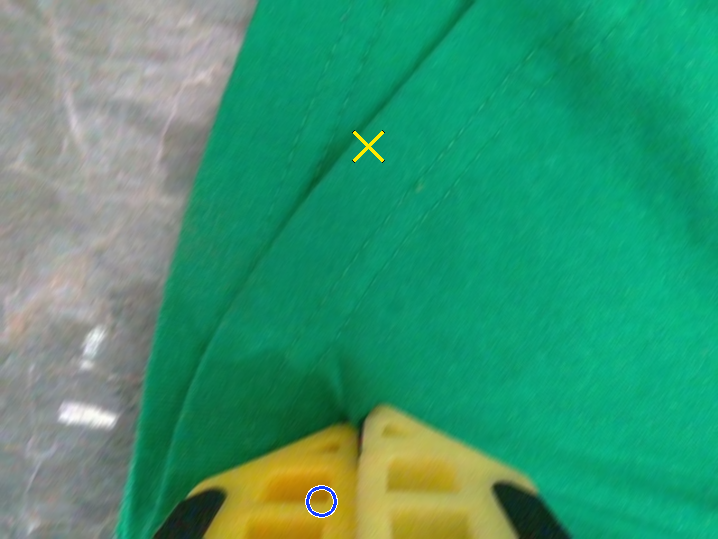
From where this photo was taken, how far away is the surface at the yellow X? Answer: about 3.1 inches
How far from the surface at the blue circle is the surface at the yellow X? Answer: about 2.4 inches
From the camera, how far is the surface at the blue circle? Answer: about 2.7 inches
